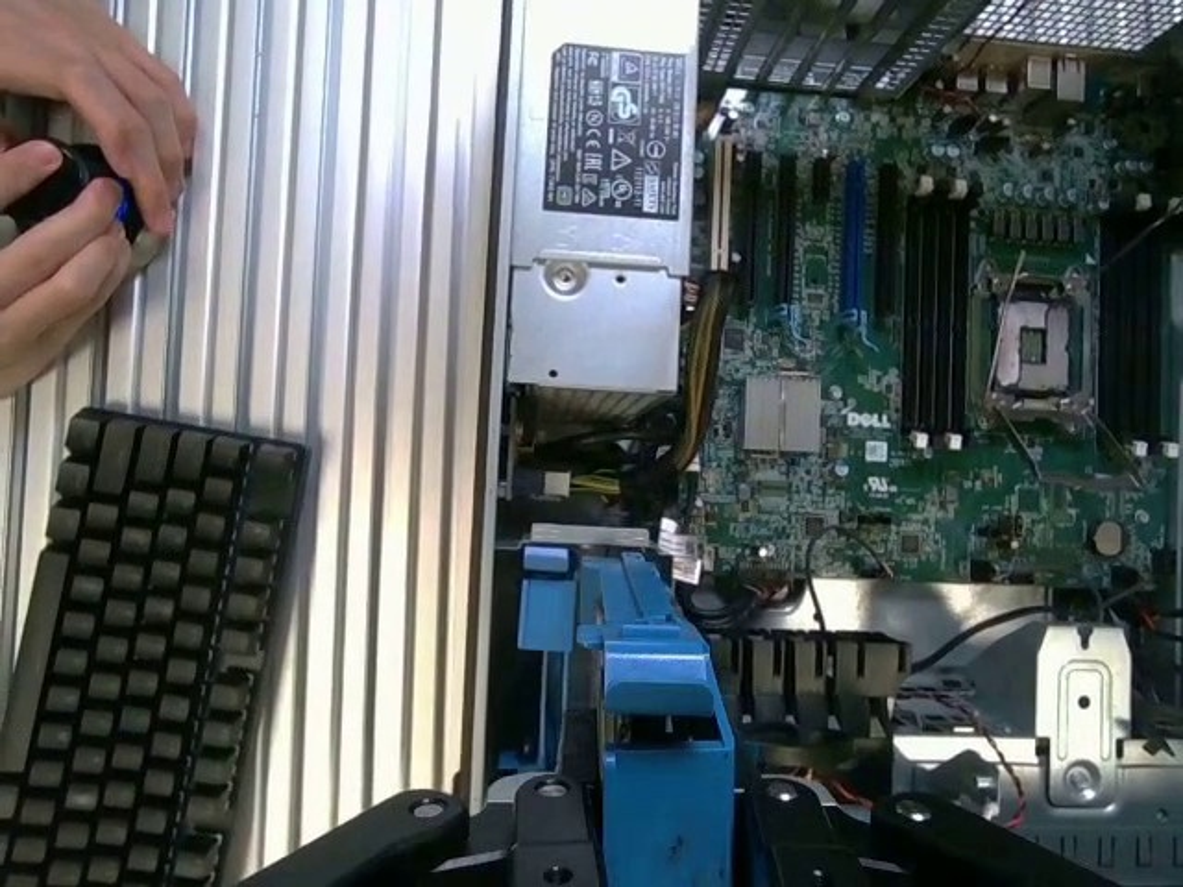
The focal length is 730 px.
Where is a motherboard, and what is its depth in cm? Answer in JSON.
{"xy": [947, 374], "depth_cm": 42.1}
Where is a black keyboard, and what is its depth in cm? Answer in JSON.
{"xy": [134, 693], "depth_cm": 37.3}
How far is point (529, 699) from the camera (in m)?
0.29
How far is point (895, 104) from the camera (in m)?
0.43
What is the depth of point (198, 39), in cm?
42.3
